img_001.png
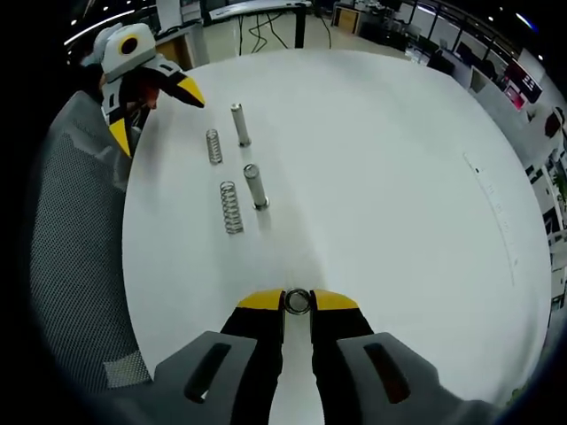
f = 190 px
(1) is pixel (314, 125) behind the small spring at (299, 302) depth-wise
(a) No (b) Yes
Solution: (b) Yes
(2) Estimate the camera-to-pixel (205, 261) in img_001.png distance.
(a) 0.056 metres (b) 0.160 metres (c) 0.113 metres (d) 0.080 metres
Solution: (b) 0.160 metres
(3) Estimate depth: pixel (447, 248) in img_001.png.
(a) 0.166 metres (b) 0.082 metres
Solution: (a) 0.166 metres
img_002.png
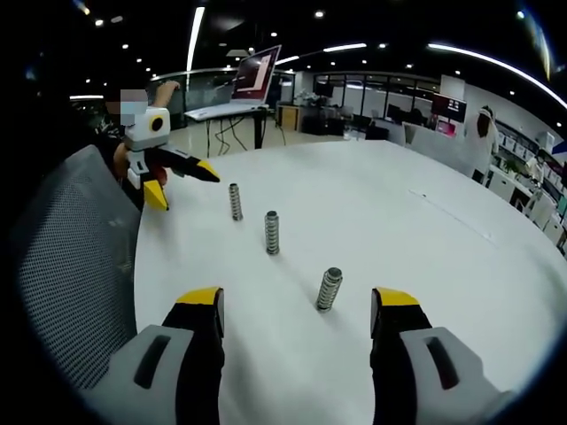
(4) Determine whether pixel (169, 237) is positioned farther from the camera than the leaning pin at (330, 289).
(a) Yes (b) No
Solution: (a) Yes
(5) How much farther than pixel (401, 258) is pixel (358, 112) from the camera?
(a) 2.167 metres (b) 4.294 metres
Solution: (b) 4.294 metres
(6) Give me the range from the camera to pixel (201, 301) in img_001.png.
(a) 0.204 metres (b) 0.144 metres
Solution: (b) 0.144 metres
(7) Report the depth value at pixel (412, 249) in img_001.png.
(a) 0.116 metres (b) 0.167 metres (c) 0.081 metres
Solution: (b) 0.167 metres
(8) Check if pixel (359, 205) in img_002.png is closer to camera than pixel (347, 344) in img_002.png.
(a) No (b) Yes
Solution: (a) No
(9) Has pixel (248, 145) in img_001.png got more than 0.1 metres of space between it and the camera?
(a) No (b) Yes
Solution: (b) Yes
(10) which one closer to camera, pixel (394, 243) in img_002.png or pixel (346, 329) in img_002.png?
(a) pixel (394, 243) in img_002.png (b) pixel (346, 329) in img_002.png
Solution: (b) pixel (346, 329) in img_002.png
